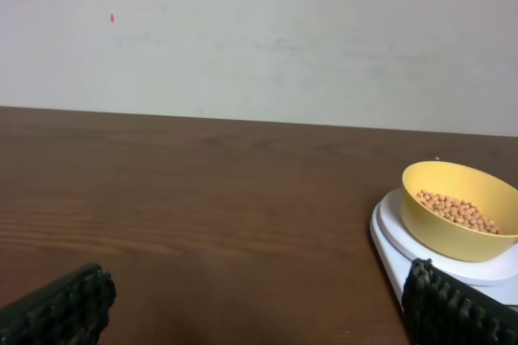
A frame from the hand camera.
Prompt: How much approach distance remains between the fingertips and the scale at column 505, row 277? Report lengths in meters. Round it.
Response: approximately 0.13 m

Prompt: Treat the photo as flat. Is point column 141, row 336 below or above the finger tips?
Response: below

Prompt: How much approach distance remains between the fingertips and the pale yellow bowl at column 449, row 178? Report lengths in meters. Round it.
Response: approximately 0.24 m

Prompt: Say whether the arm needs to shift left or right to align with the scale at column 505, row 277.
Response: right

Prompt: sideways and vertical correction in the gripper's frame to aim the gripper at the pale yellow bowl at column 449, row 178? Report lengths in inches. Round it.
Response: right 8 in, down 3 in

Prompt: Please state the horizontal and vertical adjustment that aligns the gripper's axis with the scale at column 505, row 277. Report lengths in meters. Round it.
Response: right 0.22 m, down 0.13 m

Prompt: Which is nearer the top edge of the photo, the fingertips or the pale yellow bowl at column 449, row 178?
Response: the pale yellow bowl at column 449, row 178

